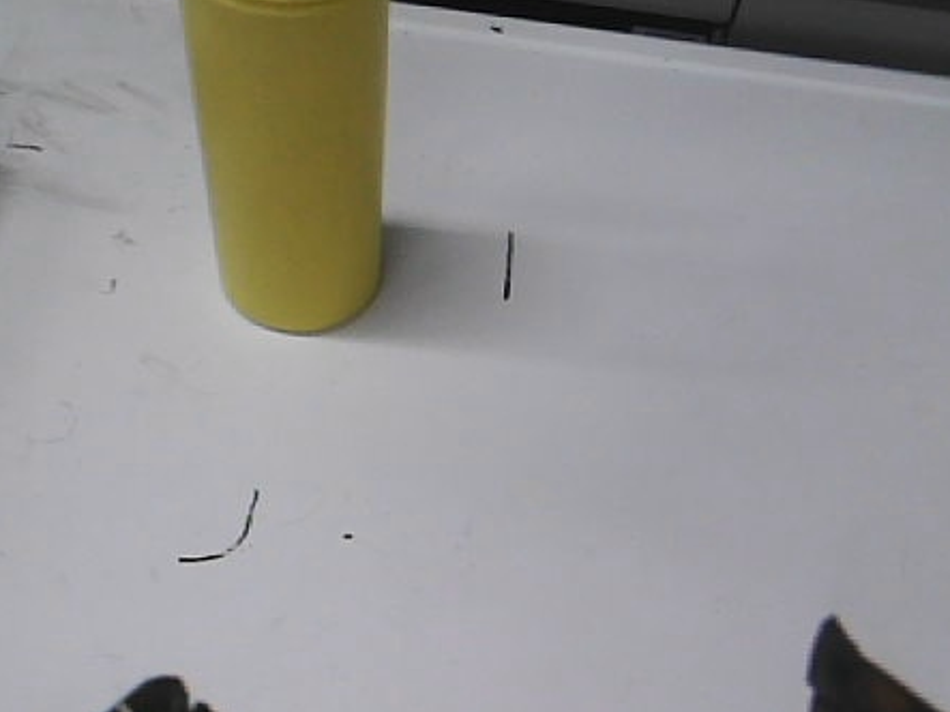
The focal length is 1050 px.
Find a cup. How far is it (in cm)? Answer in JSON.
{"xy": [286, 39], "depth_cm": 30.0}
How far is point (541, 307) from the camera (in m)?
0.436
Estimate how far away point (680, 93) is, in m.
0.521
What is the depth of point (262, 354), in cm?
40.6
